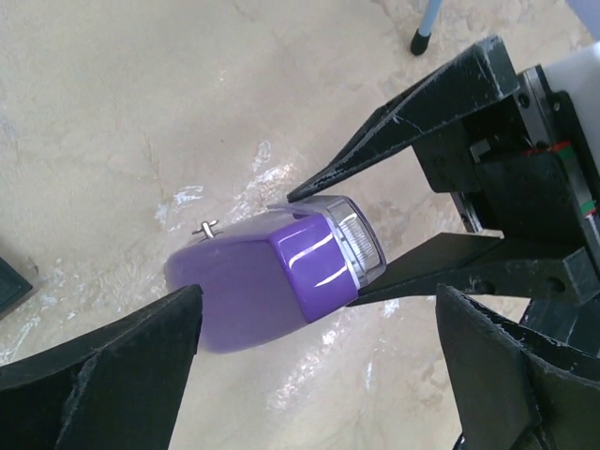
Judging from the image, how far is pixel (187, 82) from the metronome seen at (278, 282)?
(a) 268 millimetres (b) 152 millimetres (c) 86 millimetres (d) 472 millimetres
a

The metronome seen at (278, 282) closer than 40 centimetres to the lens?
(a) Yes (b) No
a

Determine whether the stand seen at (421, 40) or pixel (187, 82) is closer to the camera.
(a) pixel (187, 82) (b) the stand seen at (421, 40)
a

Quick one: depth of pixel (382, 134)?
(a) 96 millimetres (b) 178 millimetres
b

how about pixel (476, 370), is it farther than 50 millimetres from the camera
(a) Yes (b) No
a

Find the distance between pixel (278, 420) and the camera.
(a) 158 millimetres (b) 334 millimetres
b

